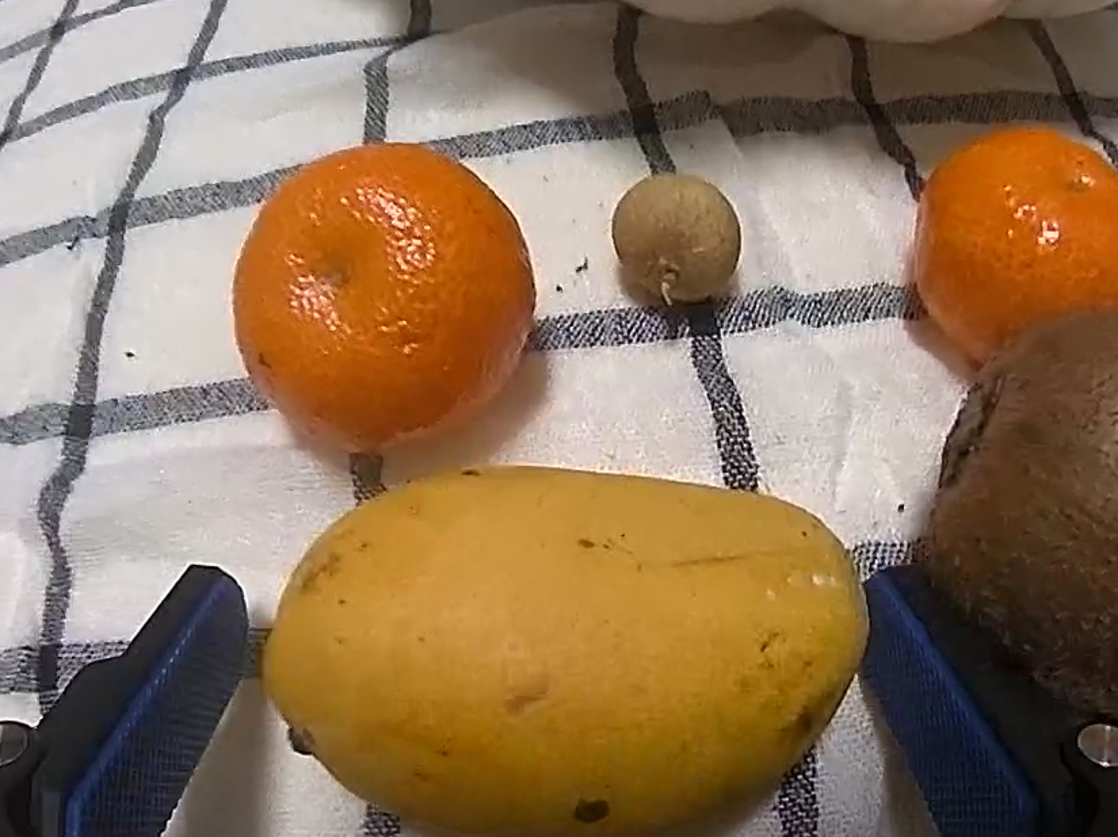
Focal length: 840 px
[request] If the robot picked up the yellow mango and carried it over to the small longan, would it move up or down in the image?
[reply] Up
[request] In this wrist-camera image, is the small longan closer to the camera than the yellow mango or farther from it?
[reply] Farther
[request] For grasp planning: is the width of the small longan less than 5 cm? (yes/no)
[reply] Yes
